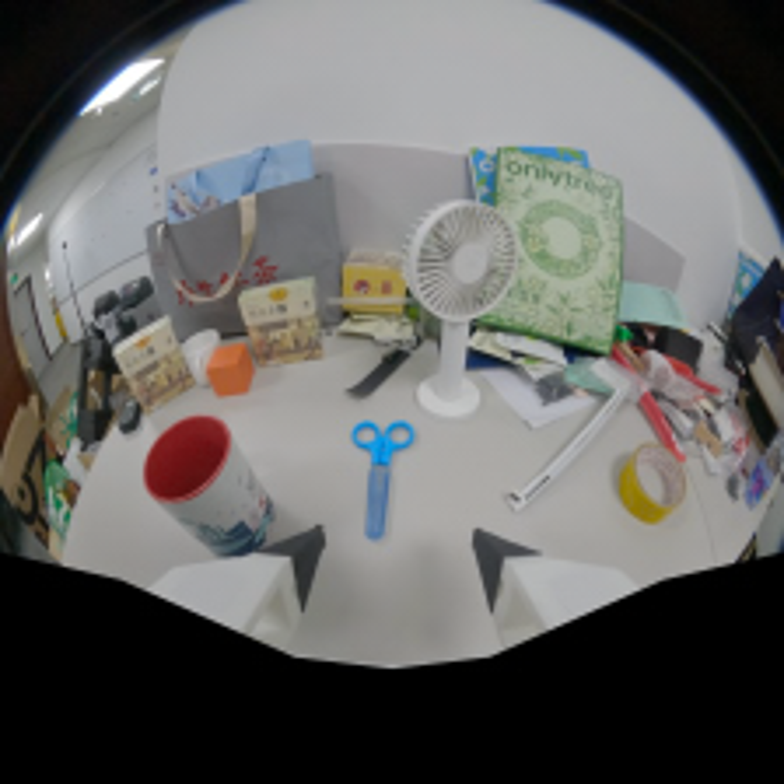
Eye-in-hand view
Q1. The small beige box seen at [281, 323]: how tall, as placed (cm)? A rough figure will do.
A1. About 11 cm.

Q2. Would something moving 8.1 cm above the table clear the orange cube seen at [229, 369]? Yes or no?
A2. Yes.

